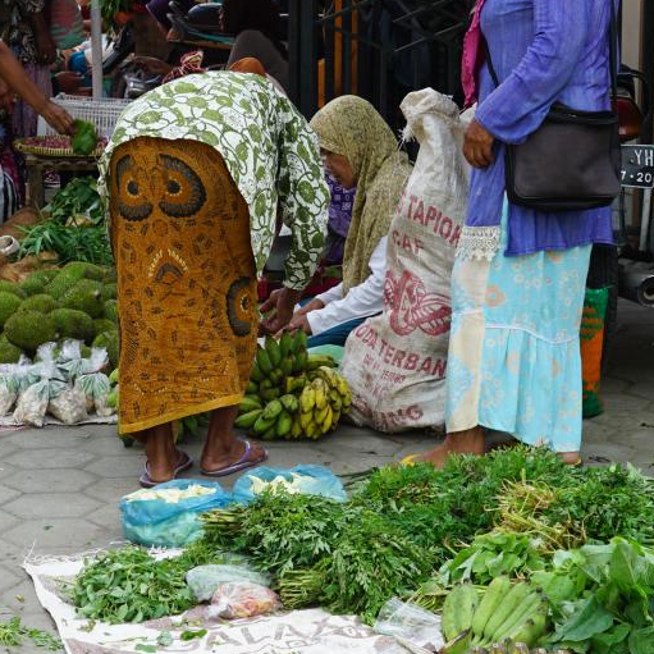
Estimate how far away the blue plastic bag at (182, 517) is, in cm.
508.6
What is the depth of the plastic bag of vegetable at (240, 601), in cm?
454.3
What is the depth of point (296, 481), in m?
5.30
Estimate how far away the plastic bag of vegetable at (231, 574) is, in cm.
465.6
